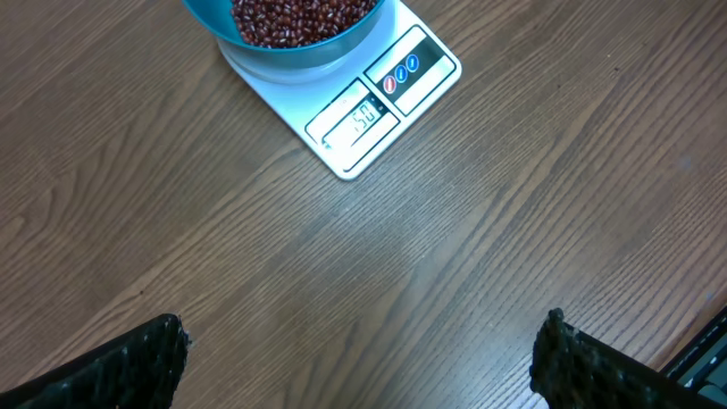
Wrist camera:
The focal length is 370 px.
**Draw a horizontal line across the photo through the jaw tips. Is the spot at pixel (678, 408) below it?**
Yes.

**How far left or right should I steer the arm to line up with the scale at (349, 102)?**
Left: 14 millimetres.

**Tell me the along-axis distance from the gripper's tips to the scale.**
264 millimetres.

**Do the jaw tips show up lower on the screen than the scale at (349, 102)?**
Yes.

